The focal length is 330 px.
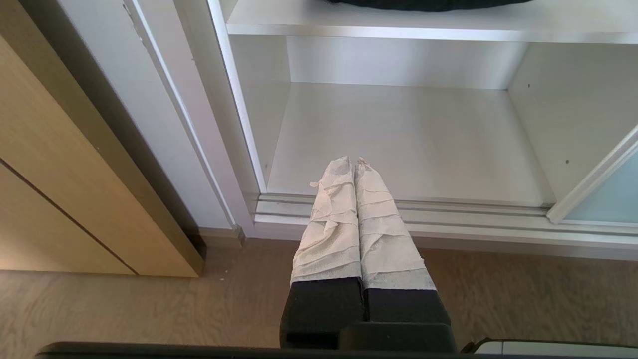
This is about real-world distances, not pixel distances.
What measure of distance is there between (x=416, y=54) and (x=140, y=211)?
3.201 feet

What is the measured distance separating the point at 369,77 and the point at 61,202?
99.0cm

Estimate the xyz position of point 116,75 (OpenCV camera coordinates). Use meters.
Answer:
(-0.292, -0.156, 0.461)

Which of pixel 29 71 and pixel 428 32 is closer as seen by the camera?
pixel 29 71

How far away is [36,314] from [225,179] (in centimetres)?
65.3

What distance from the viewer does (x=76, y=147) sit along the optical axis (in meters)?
0.443

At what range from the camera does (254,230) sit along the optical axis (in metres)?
0.901

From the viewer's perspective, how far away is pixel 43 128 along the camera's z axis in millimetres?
416

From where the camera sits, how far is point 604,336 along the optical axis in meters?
0.744

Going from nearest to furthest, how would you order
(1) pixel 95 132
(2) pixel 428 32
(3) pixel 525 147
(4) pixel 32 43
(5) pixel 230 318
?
(4) pixel 32 43 < (1) pixel 95 132 < (2) pixel 428 32 < (5) pixel 230 318 < (3) pixel 525 147

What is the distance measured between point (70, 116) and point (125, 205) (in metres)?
0.209

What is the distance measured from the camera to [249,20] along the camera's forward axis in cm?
53.7

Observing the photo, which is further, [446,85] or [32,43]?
[446,85]

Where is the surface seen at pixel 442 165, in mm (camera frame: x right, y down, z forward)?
(366, -57, 973)

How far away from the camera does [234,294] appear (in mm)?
836

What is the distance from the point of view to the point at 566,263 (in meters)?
0.858

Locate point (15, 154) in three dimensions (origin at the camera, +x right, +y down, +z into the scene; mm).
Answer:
(-455, -45, 478)

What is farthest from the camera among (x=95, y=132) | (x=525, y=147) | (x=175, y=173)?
(x=525, y=147)

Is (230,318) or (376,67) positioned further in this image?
(376,67)

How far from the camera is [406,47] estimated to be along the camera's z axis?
108.6cm

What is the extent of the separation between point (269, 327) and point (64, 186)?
524 mm

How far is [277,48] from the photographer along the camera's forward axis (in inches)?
37.47

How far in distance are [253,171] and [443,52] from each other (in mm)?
758
